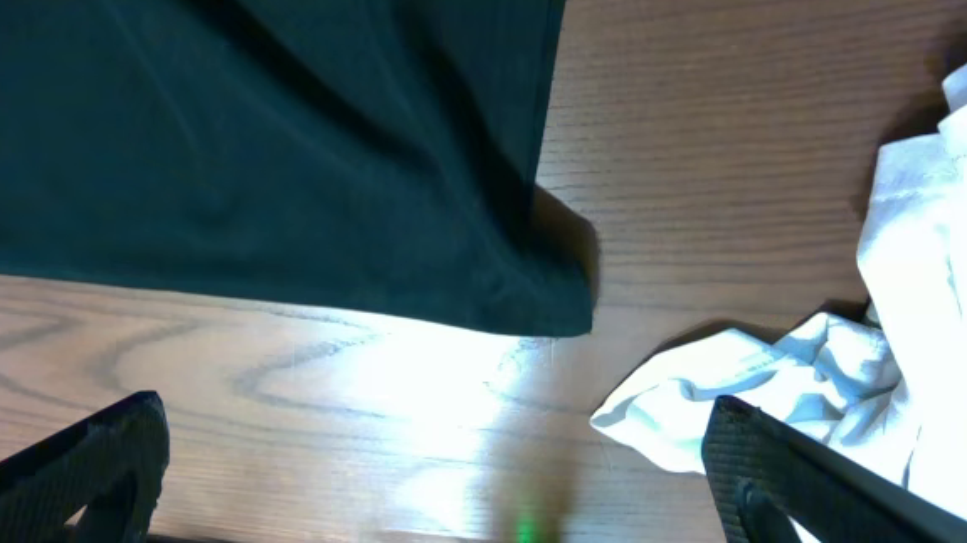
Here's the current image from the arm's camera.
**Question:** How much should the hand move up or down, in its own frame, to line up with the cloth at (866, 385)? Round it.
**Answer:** It's 0.08 metres down in the gripper's frame.

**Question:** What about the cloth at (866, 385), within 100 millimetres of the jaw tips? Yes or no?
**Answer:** No

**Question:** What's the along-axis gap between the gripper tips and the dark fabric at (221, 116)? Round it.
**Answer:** That'd be 0.17 metres.

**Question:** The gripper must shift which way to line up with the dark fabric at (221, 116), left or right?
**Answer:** Going by the photo, left.

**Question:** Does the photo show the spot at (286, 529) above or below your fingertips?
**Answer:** In the photo, the spot at (286, 529) is below the fingertips.

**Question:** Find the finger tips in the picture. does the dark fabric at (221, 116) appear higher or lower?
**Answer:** The dark fabric at (221, 116) is higher in the picture.

